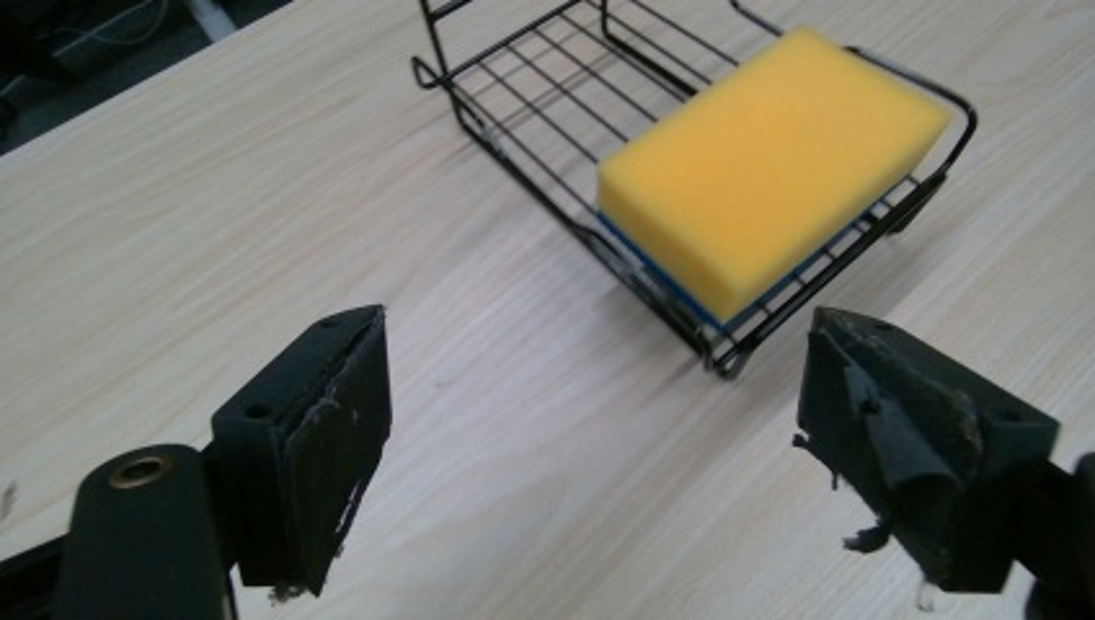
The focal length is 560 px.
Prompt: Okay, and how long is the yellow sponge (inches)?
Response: around 4.5 in

